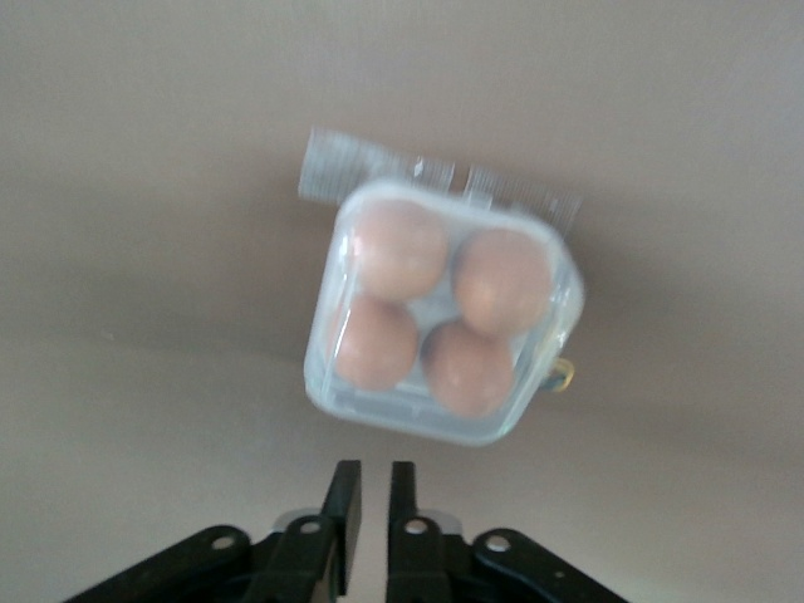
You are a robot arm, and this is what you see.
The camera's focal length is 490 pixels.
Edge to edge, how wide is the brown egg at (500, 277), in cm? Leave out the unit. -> 4.1
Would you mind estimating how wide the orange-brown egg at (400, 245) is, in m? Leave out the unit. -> 0.040
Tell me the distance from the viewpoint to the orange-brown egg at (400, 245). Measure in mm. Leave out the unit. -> 198
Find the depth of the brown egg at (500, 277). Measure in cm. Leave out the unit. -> 19.8
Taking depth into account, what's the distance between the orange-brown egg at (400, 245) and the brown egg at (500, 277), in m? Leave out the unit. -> 0.043
